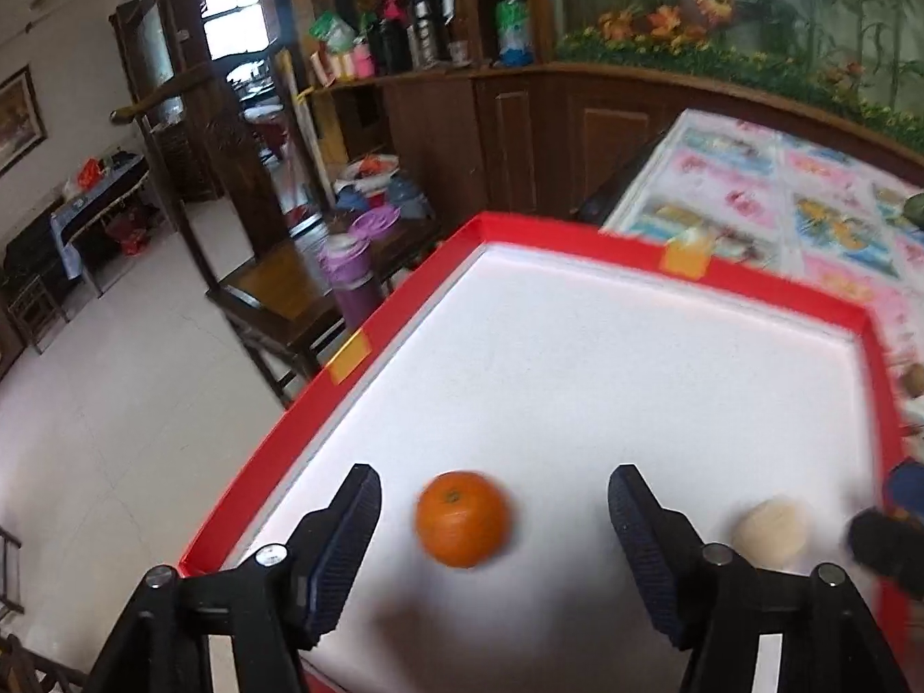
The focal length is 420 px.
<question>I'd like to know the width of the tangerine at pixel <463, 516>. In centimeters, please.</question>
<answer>3.1</answer>
